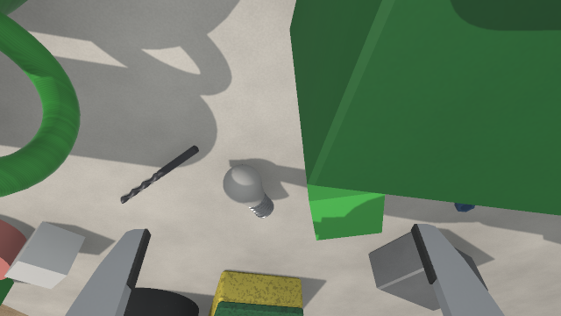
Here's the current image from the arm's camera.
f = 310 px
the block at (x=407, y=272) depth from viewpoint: 20 centimeters.
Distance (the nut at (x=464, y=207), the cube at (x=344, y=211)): 10 centimeters.
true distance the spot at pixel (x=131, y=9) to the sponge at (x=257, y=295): 21 centimeters.
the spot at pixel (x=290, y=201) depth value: 19 centimeters.
